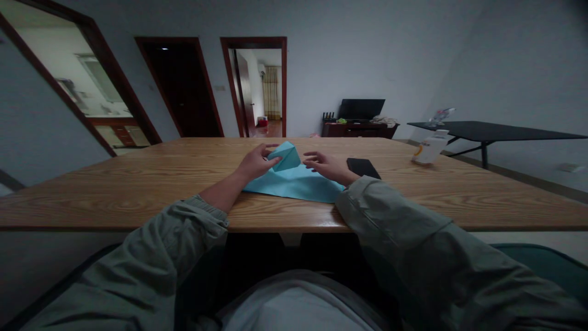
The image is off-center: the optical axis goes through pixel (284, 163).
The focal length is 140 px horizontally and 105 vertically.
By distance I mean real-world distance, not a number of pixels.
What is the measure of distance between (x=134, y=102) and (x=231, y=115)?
1.16 metres

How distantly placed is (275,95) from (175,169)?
5.50m

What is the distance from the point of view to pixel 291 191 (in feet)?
1.20

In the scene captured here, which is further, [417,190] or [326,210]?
[417,190]

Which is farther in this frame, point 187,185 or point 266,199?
point 187,185

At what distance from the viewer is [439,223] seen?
20.5cm

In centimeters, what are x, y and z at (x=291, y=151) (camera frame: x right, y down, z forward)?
(1.9, -4.0, 37.5)

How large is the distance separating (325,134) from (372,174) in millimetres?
2156

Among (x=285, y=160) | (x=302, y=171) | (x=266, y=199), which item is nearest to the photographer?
(x=266, y=199)

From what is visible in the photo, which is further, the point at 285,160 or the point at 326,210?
the point at 285,160

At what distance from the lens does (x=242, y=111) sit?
245.0cm

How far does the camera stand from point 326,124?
2361 millimetres

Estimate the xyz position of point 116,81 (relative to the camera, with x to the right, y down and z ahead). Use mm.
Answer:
(-1855, -1201, 1581)

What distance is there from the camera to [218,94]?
7.340 ft

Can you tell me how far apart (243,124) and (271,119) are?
304.0cm

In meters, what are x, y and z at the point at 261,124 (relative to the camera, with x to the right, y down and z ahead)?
(-0.613, -1.380, 3.864)

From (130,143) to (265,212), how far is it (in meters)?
3.29

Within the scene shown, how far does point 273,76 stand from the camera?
177.68 inches

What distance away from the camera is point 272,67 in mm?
4469

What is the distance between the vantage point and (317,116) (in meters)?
2.46

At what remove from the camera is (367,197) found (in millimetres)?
268

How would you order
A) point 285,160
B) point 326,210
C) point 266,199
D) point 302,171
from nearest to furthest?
point 326,210, point 266,199, point 285,160, point 302,171

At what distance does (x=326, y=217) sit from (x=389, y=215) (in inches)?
4.13
